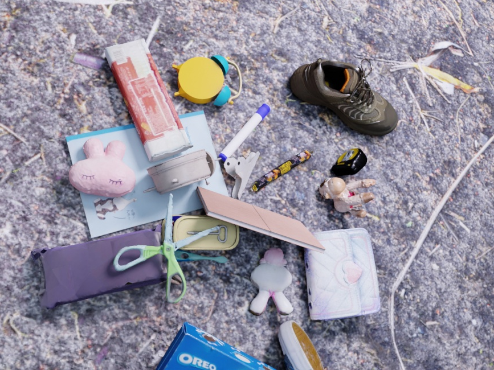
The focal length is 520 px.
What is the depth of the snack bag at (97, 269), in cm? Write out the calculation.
Opposite edges: (43, 280), (162, 257)
Real size ≈ 19.2 cm
Size in pixels = √((162 - 43)² + (280 - 257)²) = 121 px
Distance from the camera = focal length · real size / size in pixels = 520 · 19.2 / 121 = 82.5 cm
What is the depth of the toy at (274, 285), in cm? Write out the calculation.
Opposite edges: (278, 247), (280, 313)
Real size ≈ 11.7 cm
Size in pixels = √((280 - 278)² + (313 - 247)²) = 66 px
Distance from the camera = focal length · real size / size in pixels = 520 · 11.7 / 66 = 92.2 cm
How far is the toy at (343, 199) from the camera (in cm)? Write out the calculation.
Opposite edges: (320, 194), (373, 194)
Real size ≈ 10.3 cm
Size in pixels = 373 - 320 = 53 px
Distance from the camera = focal length · real size / size in pixels = 520 · 10.3 / 53 = 101.1 cm
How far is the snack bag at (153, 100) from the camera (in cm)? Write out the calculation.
Opposite edges: (123, 43), (170, 156)
Real size ≈ 21.9 cm
Size in pixels = √((170 - 123)² + (156 - 43)²) = 122 px
Distance from the camera = focal length · real size / size in pixels = 520 · 21.9 / 122 = 93.3 cm
